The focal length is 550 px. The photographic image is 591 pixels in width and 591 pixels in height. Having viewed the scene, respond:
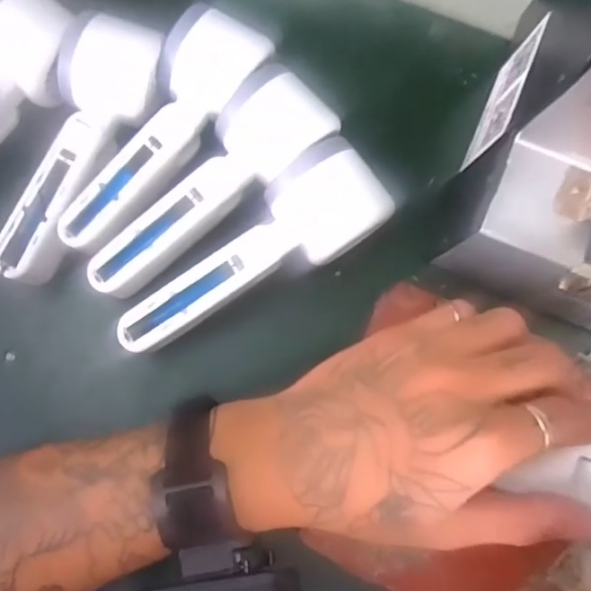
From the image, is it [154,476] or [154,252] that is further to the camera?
[154,252]

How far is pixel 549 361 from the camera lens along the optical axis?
260 millimetres

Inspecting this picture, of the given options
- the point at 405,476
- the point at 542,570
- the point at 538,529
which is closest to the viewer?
the point at 405,476

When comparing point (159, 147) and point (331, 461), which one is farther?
point (159, 147)

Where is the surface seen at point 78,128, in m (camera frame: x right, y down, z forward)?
(-0.124, -0.095, 0.298)

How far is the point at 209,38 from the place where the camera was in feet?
0.993

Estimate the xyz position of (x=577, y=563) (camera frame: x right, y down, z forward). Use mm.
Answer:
(132, 127, 292)

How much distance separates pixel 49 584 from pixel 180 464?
0.077 meters

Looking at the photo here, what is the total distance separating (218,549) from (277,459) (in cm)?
5.1

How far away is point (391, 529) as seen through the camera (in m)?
0.244

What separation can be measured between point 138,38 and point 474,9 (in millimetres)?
224

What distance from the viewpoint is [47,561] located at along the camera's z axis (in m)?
0.242

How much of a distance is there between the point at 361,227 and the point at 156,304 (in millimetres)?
120

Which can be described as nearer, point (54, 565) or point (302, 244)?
point (54, 565)

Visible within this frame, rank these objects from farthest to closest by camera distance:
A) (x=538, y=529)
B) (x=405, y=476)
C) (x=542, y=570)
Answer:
(x=542, y=570)
(x=538, y=529)
(x=405, y=476)

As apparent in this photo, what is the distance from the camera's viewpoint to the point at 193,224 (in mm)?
305

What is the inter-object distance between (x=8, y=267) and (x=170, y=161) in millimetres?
108

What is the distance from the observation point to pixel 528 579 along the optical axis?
11.43 inches

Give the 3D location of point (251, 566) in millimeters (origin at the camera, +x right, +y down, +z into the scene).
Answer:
(-21, 123, 262)

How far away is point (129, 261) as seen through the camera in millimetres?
293

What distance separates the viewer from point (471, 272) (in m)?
0.329

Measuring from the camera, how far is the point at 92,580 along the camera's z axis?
25.2 centimetres

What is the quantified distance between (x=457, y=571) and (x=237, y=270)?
183 mm
